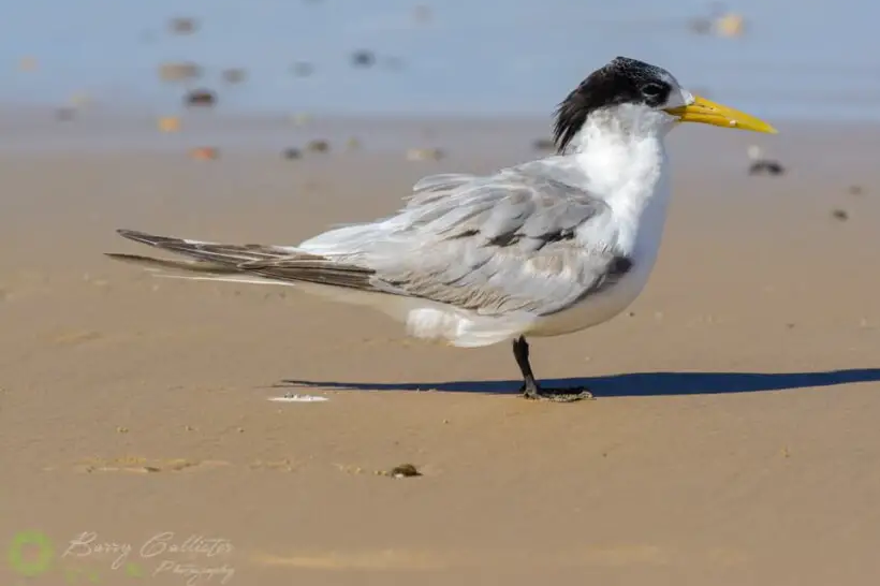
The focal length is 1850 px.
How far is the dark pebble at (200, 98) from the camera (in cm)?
1199.2
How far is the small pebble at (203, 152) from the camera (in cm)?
1039.8
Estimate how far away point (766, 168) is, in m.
10.055
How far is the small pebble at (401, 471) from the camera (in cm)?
495.3
